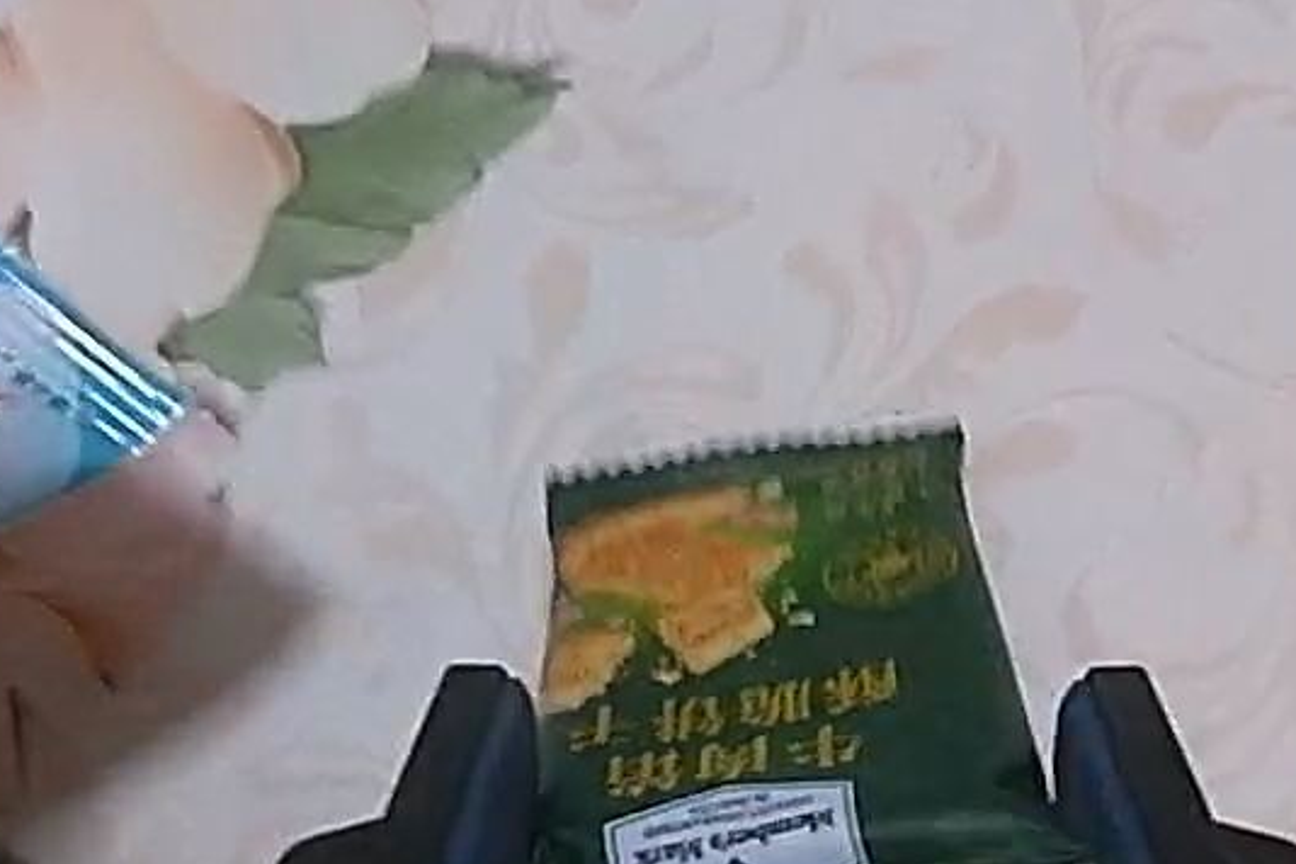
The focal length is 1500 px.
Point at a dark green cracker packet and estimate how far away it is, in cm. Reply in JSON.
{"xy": [785, 763], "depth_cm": 9.7}
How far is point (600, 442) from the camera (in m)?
0.189
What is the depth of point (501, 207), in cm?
20.8
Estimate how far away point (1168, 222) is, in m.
0.201
